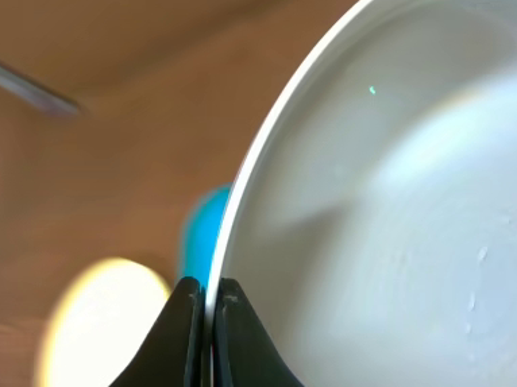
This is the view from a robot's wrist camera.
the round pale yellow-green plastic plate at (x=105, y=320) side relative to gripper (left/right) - left
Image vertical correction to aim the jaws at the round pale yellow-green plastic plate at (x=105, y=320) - down
